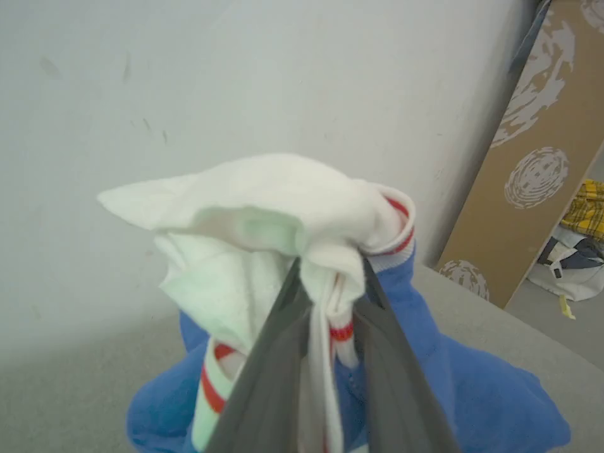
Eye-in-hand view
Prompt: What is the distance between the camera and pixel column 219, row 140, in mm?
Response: 423 millimetres

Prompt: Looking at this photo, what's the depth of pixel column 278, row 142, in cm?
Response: 47.6 centimetres

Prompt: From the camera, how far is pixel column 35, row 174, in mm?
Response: 333 millimetres

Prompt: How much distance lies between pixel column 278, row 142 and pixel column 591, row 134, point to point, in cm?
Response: 64.3 centimetres

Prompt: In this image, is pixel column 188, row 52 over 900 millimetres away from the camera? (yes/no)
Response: no

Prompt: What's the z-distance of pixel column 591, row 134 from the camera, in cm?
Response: 56.8 centimetres

